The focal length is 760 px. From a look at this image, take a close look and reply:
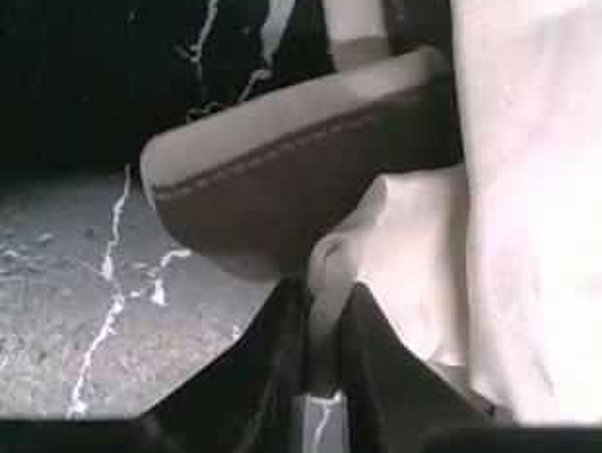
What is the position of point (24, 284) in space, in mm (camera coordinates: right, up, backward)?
(-55, -11, -153)

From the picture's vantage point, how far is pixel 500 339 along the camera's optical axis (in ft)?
0.57

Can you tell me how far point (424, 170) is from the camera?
17.1 centimetres

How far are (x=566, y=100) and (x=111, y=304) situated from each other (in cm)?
10.8

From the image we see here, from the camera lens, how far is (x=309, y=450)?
0.21 m

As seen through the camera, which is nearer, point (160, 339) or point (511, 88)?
point (511, 88)

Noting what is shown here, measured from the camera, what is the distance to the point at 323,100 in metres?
0.16

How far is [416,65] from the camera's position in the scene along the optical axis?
0.16 meters

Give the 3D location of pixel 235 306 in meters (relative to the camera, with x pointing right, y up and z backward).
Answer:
(-0.015, -0.019, -0.182)

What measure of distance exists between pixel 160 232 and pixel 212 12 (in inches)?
1.86

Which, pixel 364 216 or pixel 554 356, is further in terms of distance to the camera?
pixel 554 356

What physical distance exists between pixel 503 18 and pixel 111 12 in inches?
2.95

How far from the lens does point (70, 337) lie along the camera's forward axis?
163 millimetres

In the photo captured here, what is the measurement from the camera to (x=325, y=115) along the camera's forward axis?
15.8 centimetres

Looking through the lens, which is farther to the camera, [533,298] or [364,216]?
[533,298]

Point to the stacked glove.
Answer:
(595, 158)

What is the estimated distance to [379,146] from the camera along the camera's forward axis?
0.539 feet
